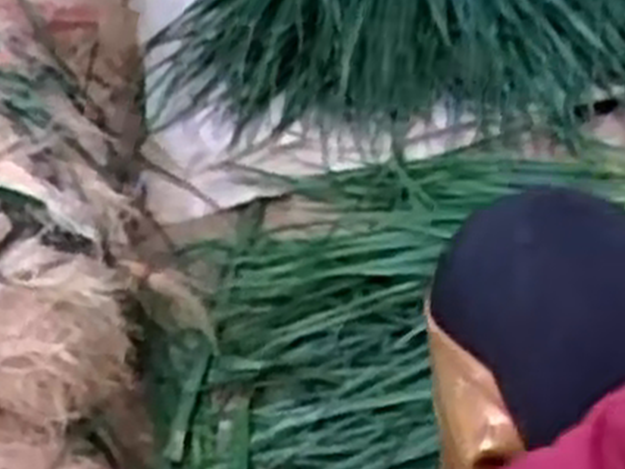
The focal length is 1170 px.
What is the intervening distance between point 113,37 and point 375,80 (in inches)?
12.92

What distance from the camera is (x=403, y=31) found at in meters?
1.349

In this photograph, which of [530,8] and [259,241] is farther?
[530,8]

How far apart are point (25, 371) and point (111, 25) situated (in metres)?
0.720

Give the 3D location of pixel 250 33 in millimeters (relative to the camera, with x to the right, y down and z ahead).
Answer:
(-73, -237, 1377)

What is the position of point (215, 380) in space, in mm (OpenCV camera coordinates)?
(-84, 127, 1041)

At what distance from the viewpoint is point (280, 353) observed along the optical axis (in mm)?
1030

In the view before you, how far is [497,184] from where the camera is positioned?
45.95 inches

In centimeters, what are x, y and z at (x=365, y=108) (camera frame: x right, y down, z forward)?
(5.8, -14.0, 129.0)

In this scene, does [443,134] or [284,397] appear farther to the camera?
[443,134]

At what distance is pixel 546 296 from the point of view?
1.719 ft

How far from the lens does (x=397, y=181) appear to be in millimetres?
1214

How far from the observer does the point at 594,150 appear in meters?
1.227

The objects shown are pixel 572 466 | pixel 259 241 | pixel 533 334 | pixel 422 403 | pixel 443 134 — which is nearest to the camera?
pixel 572 466

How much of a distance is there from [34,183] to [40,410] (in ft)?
0.639

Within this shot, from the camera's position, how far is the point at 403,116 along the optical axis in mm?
1267

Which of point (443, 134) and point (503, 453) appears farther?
point (443, 134)

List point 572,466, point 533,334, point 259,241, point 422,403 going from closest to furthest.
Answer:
point 572,466
point 533,334
point 422,403
point 259,241

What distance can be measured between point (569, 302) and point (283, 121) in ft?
2.637

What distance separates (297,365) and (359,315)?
0.074 meters

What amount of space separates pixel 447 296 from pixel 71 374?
328 millimetres

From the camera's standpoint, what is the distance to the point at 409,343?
0.991 metres

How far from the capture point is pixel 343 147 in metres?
1.253
